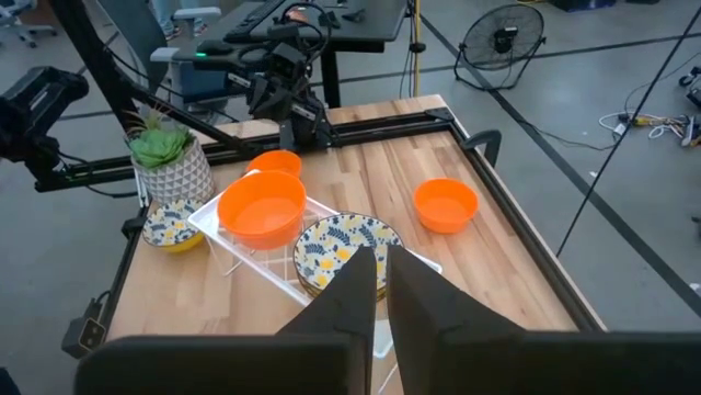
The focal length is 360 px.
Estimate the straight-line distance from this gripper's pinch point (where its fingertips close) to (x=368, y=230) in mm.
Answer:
317

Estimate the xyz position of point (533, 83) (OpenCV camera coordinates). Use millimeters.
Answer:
(1478, -913, 2788)

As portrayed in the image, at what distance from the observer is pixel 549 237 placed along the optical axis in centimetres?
172.6

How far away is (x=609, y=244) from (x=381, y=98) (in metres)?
1.718

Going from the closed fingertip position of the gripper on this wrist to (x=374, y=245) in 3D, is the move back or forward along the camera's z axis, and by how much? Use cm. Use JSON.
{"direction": "forward", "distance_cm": 31.3}

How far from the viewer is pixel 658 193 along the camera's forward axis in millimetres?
1874

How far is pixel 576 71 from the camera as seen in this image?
2.871m

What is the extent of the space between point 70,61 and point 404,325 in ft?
15.046

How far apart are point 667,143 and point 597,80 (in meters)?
0.824

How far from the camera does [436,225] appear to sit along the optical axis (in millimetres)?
655

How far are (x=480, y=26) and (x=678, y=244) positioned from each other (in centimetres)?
180.2

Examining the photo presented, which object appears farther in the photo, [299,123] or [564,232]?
[564,232]

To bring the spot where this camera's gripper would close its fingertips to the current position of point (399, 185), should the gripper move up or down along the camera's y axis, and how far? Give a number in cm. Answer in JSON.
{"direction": "up", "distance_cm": 4.8}

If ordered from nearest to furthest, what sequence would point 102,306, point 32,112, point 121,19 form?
point 102,306 < point 32,112 < point 121,19

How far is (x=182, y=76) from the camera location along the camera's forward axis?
1680 millimetres

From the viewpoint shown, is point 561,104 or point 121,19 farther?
point 561,104

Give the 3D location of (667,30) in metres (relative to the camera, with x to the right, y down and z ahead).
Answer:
(3.005, -1.585, 3.305)

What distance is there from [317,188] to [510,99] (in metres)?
2.375

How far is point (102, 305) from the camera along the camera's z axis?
1.951 ft

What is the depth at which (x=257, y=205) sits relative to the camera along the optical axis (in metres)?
0.524

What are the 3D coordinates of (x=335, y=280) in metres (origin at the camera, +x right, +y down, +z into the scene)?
(-0.002, 0.018, 0.079)

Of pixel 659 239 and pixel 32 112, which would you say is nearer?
pixel 32 112

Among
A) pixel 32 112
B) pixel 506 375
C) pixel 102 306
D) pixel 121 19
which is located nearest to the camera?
pixel 506 375

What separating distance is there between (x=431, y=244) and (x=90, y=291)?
1.704 meters

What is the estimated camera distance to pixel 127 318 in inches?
23.02

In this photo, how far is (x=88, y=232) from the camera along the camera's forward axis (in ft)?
6.288

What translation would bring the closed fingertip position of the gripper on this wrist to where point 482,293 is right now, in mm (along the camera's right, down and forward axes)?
(210, 133, 466)
